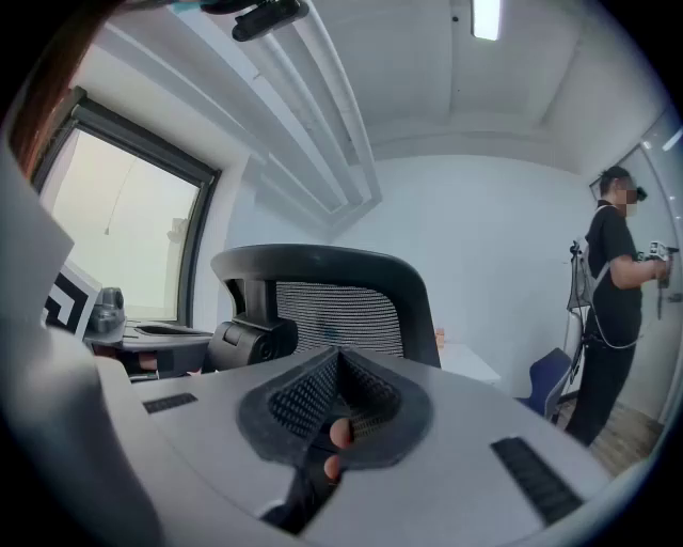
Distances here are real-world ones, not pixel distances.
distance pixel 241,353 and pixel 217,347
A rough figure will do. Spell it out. three centimetres
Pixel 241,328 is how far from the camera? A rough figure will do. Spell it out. eleven centimetres
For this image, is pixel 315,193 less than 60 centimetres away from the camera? nope
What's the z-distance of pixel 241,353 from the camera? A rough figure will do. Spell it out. ten centimetres
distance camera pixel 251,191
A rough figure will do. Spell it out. sixty-five centimetres
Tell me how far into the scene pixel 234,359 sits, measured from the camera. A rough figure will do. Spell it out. ten centimetres
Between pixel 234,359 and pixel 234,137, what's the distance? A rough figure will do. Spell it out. eighty-eight centimetres
